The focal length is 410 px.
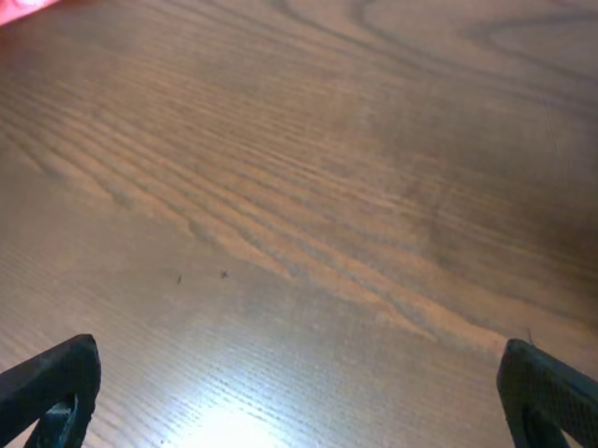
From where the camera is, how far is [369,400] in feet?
0.905

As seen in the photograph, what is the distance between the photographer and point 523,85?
1.021ft

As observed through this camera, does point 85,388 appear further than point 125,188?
No

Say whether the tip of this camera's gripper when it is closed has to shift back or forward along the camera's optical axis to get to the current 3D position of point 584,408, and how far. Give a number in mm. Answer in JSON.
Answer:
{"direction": "back", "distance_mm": 27}

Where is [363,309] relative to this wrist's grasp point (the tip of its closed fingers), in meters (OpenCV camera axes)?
(0.046, 0.027, 0.197)

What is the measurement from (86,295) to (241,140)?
0.607ft

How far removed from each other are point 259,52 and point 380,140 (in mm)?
142

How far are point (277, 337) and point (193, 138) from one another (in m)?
0.187

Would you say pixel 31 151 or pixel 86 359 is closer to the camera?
pixel 86 359

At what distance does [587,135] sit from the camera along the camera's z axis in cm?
29.2

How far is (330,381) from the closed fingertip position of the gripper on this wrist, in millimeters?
205

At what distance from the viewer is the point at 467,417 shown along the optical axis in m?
0.261

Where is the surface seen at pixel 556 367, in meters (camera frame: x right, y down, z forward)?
(0.050, 0.028, 0.077)

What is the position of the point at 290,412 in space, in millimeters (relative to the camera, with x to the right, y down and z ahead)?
(-6, 132, 283)

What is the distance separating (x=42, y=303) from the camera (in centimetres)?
34.5

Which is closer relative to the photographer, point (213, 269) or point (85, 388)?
point (85, 388)

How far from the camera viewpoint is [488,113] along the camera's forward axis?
1.020 feet

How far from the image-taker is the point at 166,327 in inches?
12.51

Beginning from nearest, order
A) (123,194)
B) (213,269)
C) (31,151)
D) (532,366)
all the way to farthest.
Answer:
1. (532,366)
2. (213,269)
3. (123,194)
4. (31,151)

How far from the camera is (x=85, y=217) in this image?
0.359 metres

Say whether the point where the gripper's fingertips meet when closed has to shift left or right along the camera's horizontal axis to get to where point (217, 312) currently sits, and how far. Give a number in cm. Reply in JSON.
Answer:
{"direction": "left", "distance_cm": 6.3}

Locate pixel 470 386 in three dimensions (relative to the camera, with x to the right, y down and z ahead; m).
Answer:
(0.113, 0.107, 0.266)

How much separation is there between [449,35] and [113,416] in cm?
40.6

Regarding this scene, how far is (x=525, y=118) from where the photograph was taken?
304 mm

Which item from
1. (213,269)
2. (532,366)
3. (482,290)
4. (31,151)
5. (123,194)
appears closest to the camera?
(532,366)

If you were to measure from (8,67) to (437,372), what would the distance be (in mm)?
510
